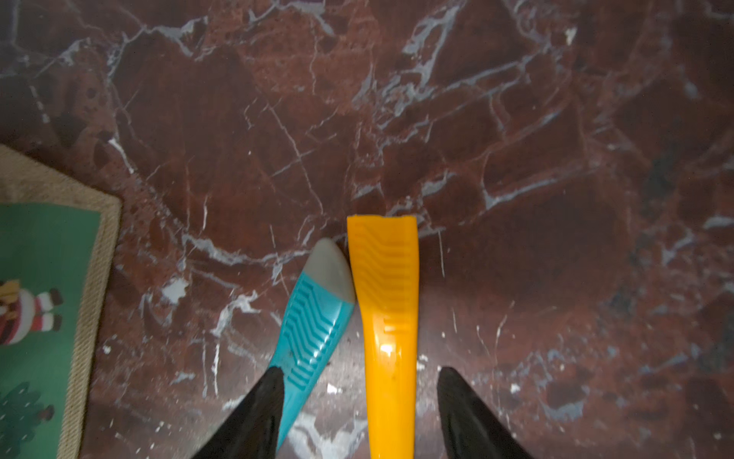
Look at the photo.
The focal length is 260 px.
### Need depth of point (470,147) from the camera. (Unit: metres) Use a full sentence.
Along the camera's viewing axis, point (470,147) is 0.128 m out.

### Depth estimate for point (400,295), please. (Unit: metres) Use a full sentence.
Point (400,295) sits 0.126 m from the camera.

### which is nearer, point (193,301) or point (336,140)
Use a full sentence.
Looking at point (193,301) and point (336,140), the camera sits closer to point (336,140).

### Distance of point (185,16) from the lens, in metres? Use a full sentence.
From the lens, point (185,16) is about 0.153 m away.

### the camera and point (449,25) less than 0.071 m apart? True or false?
false

